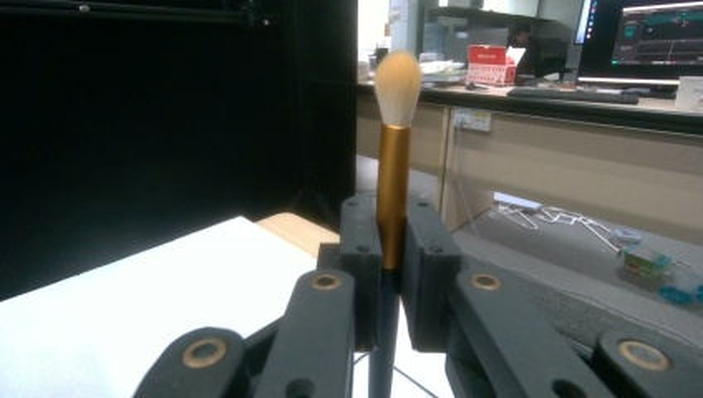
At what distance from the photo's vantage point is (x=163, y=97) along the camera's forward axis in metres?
1.070

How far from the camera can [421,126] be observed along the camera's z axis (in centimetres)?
173.3

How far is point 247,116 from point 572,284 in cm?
150.6

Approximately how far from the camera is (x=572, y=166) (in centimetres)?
137.1

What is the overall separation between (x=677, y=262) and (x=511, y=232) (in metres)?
0.691

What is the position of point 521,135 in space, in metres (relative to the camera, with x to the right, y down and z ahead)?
(0.685, -0.258, 1.447)

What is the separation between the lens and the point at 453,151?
166.7 cm

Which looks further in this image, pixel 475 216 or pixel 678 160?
pixel 475 216

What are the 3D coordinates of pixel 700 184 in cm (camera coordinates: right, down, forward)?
(112.6, -4.6, 115.7)

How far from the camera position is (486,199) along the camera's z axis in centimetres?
210.5

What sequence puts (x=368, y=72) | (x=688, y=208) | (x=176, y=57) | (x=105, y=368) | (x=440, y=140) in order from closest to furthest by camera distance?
(x=105, y=368), (x=176, y=57), (x=688, y=208), (x=440, y=140), (x=368, y=72)

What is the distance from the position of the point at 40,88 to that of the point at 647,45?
2078 millimetres

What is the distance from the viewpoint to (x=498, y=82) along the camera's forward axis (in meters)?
1.728

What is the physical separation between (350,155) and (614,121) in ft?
2.806

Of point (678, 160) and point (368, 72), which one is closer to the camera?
point (678, 160)

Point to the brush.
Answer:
(393, 166)

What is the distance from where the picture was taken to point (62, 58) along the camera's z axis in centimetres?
86.9

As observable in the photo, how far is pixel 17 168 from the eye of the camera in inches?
33.64
